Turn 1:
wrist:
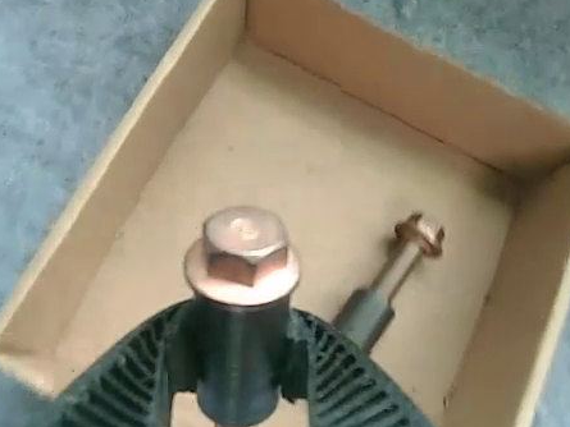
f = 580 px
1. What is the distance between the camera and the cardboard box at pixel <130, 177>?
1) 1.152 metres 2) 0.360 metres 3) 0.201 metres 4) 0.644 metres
3) 0.201 metres
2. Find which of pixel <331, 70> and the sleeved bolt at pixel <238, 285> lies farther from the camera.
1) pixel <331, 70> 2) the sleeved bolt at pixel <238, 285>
1) pixel <331, 70>
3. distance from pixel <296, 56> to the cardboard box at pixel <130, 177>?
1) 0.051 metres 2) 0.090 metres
2) 0.090 metres
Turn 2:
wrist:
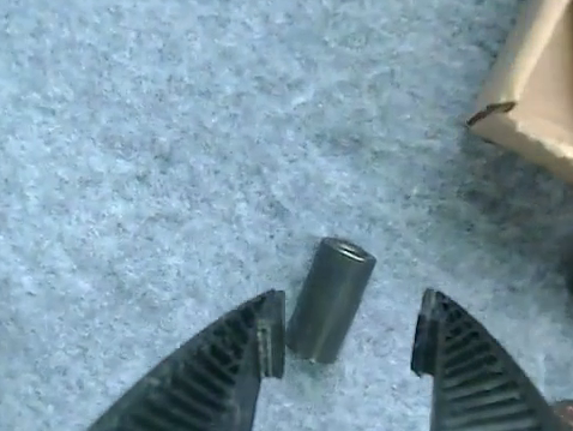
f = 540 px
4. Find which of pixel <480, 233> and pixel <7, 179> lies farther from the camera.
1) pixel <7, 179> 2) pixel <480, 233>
1) pixel <7, 179>
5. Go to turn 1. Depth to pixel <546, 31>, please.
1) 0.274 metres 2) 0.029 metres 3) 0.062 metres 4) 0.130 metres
1) 0.274 metres
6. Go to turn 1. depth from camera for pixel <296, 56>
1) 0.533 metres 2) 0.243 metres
2) 0.243 metres
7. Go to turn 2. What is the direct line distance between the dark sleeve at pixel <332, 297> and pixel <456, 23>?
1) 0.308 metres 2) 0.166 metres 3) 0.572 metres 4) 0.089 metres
4) 0.089 metres
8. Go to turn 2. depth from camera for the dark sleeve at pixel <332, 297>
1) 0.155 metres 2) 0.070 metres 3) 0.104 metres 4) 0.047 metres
1) 0.155 metres
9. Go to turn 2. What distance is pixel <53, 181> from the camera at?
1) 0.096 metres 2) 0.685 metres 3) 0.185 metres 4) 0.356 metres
3) 0.185 metres
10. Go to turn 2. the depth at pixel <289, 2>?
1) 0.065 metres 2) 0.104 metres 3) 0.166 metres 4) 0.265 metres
3) 0.166 metres
